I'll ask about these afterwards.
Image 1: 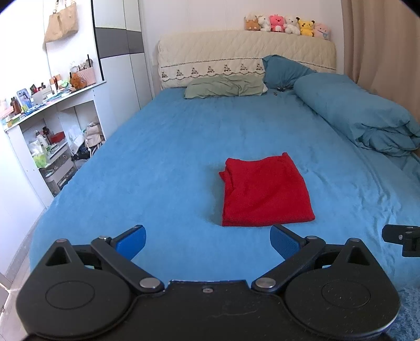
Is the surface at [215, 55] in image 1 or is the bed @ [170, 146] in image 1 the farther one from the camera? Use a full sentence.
Of the surface at [215, 55] in image 1 and the bed @ [170, 146] in image 1, the camera is farther from the surface at [215, 55] in image 1.
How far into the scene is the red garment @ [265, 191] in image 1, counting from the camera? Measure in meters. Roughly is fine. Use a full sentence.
Looking through the camera, the red garment @ [265, 191] in image 1 is about 0.47 metres away.
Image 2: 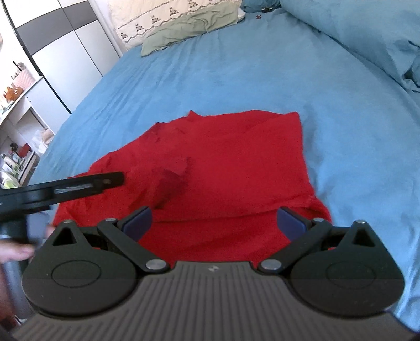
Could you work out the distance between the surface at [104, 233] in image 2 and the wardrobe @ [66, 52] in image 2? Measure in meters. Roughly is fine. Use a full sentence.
Between the surface at [104, 233] in image 2 and the wardrobe @ [66, 52] in image 2, the distance is 1.42 metres.
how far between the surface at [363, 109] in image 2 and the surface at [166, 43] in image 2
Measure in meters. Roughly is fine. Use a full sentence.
The direct distance between the surface at [363, 109] in image 2 and the surface at [166, 43] in image 2 works out to 1.04 metres.
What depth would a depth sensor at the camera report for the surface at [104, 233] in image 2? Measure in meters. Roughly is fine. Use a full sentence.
The z-distance from the camera to the surface at [104, 233] in image 2 is 0.07 metres.
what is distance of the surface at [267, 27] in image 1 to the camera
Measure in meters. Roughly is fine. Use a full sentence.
By my estimate, the surface at [267, 27] in image 1 is 1.32 metres from the camera.
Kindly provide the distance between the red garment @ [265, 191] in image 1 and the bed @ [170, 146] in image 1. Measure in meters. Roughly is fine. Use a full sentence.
The actual distance between the red garment @ [265, 191] in image 1 and the bed @ [170, 146] in image 1 is close to 0.44 metres.
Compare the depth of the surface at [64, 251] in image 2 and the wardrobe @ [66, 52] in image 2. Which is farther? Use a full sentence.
Depth comparison of the surface at [64, 251] in image 2 and the wardrobe @ [66, 52] in image 2: the farther is the wardrobe @ [66, 52] in image 2.
